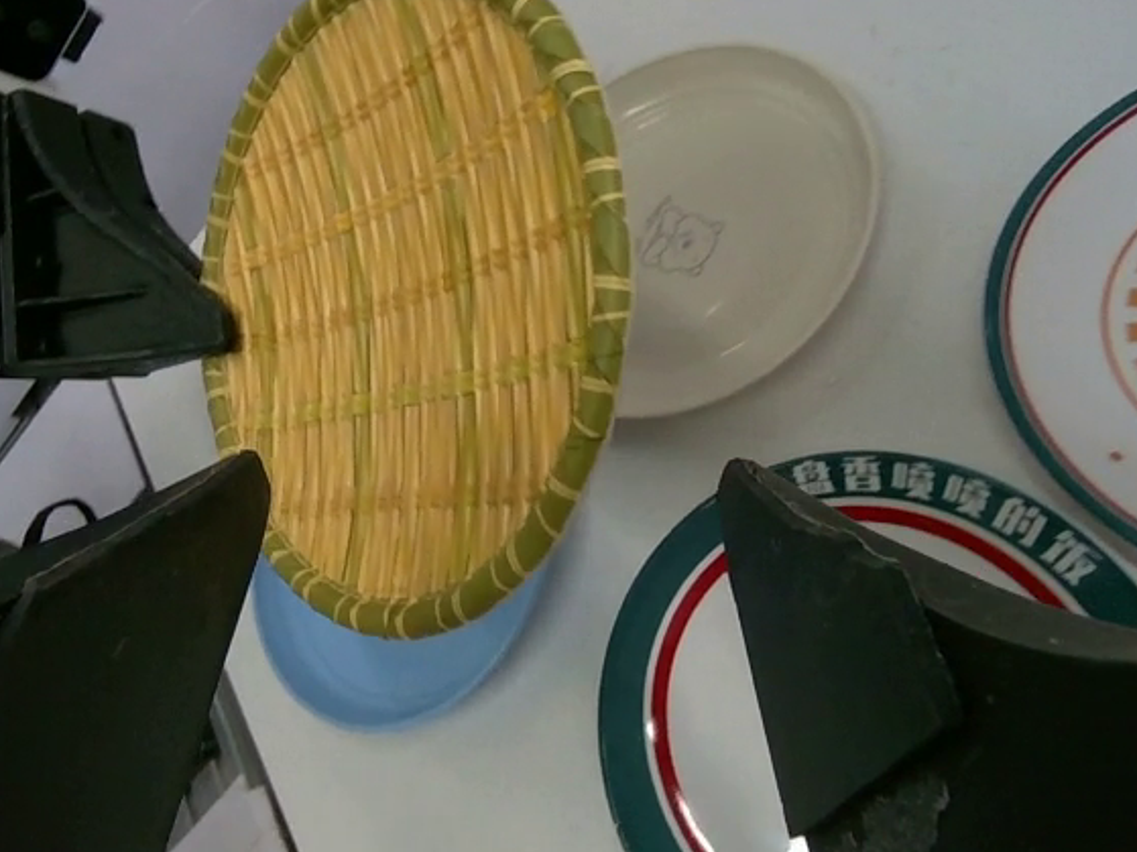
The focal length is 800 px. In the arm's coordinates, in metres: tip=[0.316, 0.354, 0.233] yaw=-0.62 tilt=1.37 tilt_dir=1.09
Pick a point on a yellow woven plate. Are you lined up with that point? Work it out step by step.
Yellow woven plate: pixel (413, 275)
Where the gripper would land if lowered straight down: (529, 495)
Offset right in the image ≈ -0.033 m
Offset up in the image ≈ 0.061 m
Image right, in the arm's axes = (cos(yaw), sin(yaw)) = (cos(-0.62), sin(-0.62)) = (0.814, -0.581)
Image up, in the arm's axes = (-sin(yaw), cos(yaw)) = (0.581, 0.814)
Move = offset right × image right + offset up × image up = -0.033 × (0.814, -0.581) + 0.061 × (0.581, 0.814) = (0.009, 0.069) m
New position = tip + move = (0.316, 0.354) + (0.009, 0.069) = (0.325, 0.423) m
Distance to move = √(0.009² + 0.069²) = 0.070 m
Lined up (within 0.02 m)? 0.070 ≥ 0.02, so no
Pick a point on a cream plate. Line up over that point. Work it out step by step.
Cream plate: pixel (749, 224)
Where the gripper would land if lowered straight down: (529, 495)
Offset right in the image ≈ 0.004 m
Offset up in the image ≈ 0.184 m
Image right, in the arm's axes = (cos(yaw), sin(yaw)) = (cos(-0.62), sin(-0.62)) = (0.814, -0.581)
Image up, in the arm's axes = (-sin(yaw), cos(yaw)) = (0.581, 0.814)
Move = offset right × image right + offset up × image up = 0.004 × (0.814, -0.581) + 0.184 × (0.581, 0.814) = (0.110, 0.147) m
New position = tip + move = (0.316, 0.354) + (0.110, 0.147) = (0.426, 0.501) m
Distance to move = √(0.110² + 0.147²) = 0.184 m
Lined up already (within 0.02 m)? 0.184 ≥ 0.02, so no
